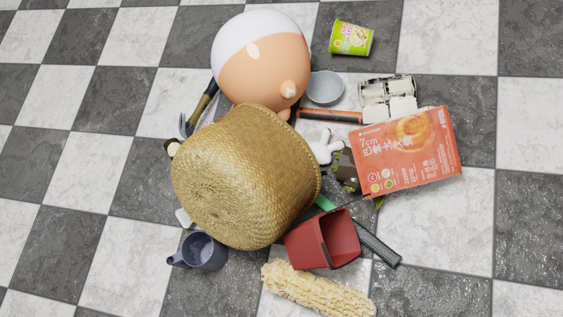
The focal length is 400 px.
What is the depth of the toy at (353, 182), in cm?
97.8
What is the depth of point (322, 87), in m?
1.08
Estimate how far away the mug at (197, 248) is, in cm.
99.1
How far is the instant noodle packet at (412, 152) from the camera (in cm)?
90.4
